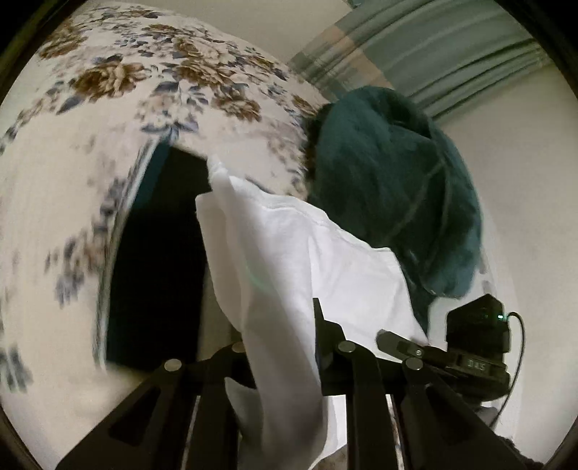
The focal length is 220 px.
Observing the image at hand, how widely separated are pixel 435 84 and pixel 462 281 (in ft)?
3.432

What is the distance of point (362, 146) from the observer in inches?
17.00

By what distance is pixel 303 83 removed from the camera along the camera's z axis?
0.744 metres

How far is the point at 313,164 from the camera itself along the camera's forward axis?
1.733ft

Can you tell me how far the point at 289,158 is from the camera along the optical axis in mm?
473

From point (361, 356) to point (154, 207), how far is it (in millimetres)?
187

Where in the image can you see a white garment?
[289, 253]

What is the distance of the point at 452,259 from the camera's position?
1.874 feet

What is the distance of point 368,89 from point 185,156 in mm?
646

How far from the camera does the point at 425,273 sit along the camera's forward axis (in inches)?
23.06

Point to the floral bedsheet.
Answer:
[90, 145]

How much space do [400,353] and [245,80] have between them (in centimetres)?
67.8

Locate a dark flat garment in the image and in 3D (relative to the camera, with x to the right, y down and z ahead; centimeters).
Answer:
[159, 260], at (-10.8, 1.2, 15.9)

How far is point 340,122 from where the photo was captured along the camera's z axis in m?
0.472

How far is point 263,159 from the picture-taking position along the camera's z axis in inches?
16.30

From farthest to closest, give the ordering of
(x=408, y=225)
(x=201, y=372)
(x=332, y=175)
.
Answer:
1. (x=408, y=225)
2. (x=332, y=175)
3. (x=201, y=372)

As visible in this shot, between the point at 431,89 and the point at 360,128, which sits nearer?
the point at 360,128

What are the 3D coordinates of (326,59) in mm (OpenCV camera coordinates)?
(167, -896, 778)

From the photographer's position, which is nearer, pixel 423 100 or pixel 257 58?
pixel 257 58

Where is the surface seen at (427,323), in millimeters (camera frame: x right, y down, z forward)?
(539, 308, 716)

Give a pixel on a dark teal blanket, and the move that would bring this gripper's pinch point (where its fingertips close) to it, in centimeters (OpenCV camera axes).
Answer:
(394,188), offset (24.1, -16.9, 33.7)
